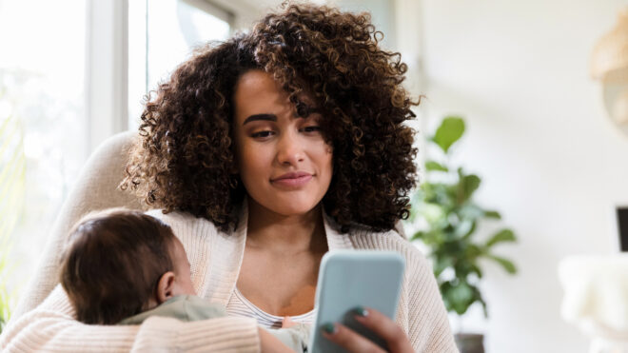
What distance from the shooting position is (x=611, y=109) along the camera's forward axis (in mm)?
4547

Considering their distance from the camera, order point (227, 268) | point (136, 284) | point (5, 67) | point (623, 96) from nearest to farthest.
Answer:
1. point (136, 284)
2. point (227, 268)
3. point (5, 67)
4. point (623, 96)

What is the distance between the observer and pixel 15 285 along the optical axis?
7.70ft

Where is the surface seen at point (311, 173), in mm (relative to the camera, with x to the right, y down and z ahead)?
(-4, -5, 1271)

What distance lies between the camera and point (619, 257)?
4156 millimetres

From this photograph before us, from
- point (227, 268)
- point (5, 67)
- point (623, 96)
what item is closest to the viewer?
point (227, 268)

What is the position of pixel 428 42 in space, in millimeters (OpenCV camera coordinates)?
(917, -1072, 5395)

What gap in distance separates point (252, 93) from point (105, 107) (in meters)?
1.38

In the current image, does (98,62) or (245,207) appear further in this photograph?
(98,62)

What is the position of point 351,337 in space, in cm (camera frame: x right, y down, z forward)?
(4, 19, 79)

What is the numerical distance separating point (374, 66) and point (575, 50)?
388 cm

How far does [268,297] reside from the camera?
129 centimetres

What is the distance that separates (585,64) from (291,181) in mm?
4068

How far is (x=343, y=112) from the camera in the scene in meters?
1.34

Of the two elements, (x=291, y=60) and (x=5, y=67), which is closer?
(x=291, y=60)

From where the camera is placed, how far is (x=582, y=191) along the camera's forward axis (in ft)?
15.3

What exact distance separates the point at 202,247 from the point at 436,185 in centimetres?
354

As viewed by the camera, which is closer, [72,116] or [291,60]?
[291,60]

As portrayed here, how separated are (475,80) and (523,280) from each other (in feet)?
5.03

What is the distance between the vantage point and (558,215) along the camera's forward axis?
4738mm

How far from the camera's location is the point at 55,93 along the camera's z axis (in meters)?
2.48

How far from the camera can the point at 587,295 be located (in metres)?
3.92

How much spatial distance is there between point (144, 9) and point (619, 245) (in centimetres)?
332
